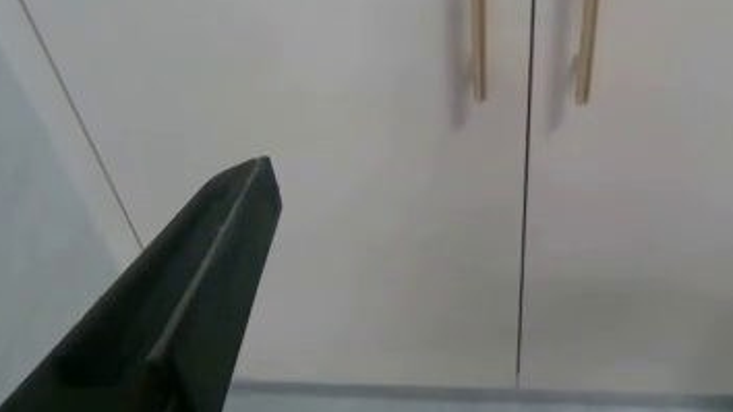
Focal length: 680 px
<question>depth of the spot at x=632, y=272
Measure in inches. Number only.</question>
<answer>26.3</answer>
<question>In three-dimensional space, how far apart are the spot at x=640, y=59 and the spot at x=632, y=272? Measure in inches. Number only.</question>
<answer>10.0</answer>
<question>How much farther into the scene does the spot at x=69, y=257 lie than the spot at x=566, y=121? Measure in inches. Number only.</question>
<answer>5.9</answer>
